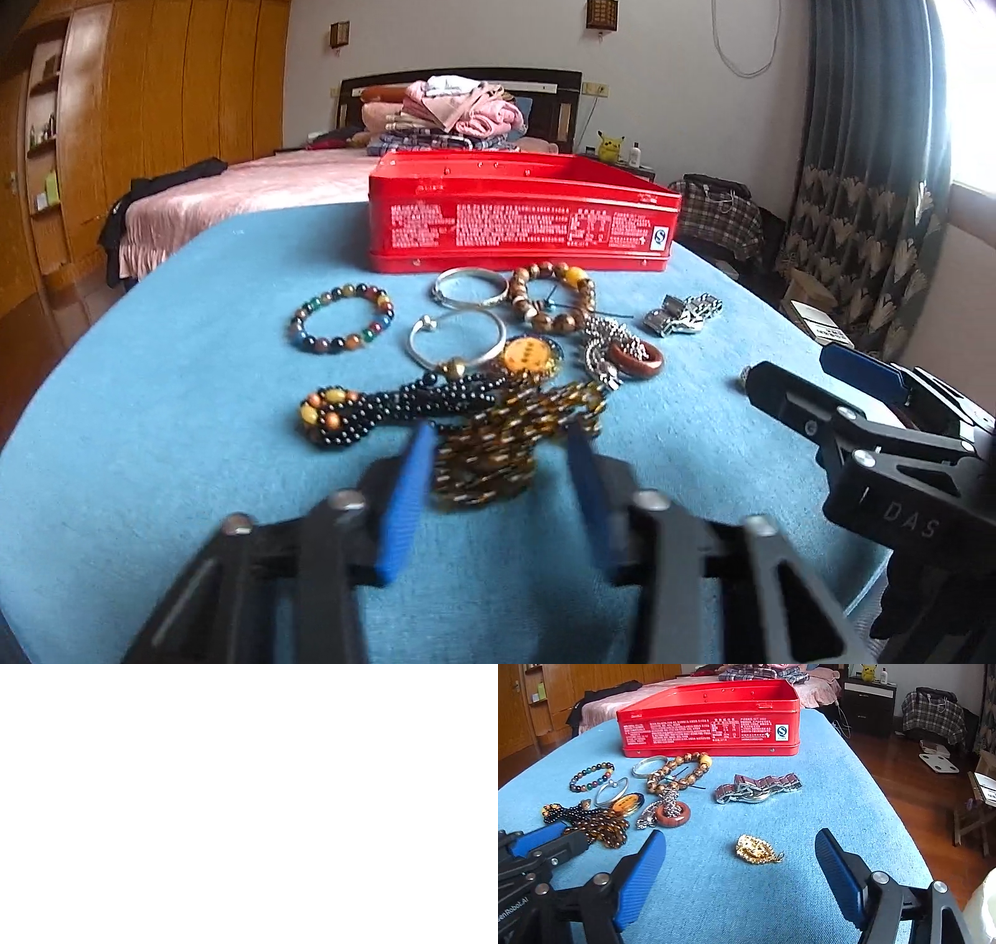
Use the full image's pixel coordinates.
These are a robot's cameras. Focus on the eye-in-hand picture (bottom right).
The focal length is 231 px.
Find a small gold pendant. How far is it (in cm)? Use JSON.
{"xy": [757, 850], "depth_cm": 14.0}
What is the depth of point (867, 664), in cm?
189.8
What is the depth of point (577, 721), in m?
1.580
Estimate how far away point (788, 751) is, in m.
0.273
